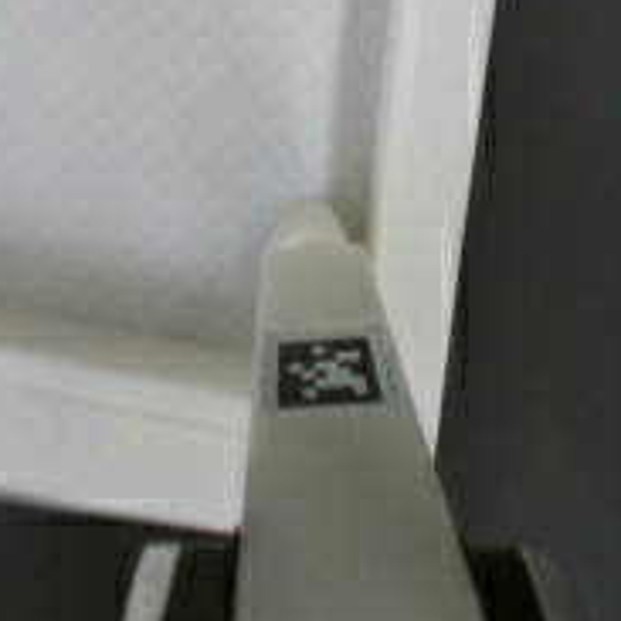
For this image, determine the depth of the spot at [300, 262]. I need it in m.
I'd say 0.125 m.

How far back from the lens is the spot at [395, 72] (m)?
About 0.163 m from the camera.

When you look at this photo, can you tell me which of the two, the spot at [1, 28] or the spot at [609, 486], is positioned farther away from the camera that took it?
It's the spot at [609, 486].

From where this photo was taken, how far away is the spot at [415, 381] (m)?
It's roughly 0.177 m from the lens.

